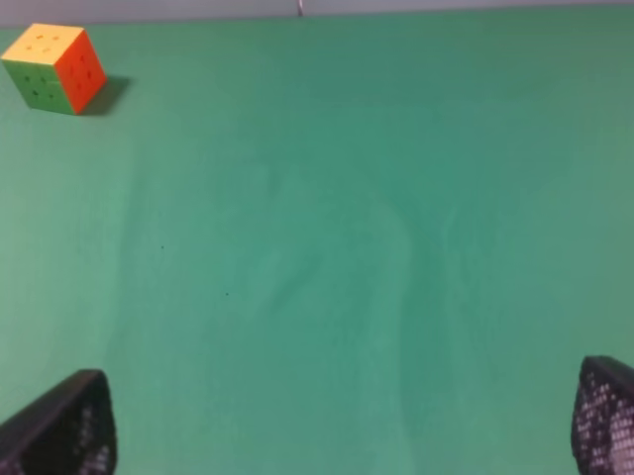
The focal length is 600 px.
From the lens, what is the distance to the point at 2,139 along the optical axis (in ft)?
1.812

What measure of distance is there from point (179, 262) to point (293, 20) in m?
0.337

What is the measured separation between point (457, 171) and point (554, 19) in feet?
0.836

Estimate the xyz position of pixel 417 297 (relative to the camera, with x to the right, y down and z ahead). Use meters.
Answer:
(0.068, 0.041, 0.419)

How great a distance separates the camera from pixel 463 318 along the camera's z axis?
40.7 centimetres

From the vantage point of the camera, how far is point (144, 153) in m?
0.532

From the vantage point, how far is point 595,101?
1.783ft

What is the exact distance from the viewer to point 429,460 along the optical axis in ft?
1.143

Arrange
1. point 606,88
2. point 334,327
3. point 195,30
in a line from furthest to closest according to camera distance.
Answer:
point 195,30, point 606,88, point 334,327

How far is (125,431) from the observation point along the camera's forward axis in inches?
14.53

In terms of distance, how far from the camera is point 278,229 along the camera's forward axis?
467 mm

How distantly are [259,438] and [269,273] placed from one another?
0.122 meters

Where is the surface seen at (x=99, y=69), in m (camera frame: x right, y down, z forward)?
(-0.213, -0.164, 0.590)

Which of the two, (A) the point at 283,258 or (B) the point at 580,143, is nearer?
(A) the point at 283,258

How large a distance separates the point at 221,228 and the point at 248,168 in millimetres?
68

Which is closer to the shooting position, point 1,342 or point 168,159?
point 1,342

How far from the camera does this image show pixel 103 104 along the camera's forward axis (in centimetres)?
57.9

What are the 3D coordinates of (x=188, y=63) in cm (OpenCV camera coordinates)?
(-13.2, -17.8, 61.6)

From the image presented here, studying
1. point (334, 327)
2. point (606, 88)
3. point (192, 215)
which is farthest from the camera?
point (606, 88)

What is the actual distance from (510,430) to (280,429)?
0.444 ft

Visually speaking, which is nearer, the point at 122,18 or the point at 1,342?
the point at 1,342

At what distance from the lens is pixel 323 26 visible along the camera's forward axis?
647mm

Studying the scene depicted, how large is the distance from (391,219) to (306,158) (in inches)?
3.90
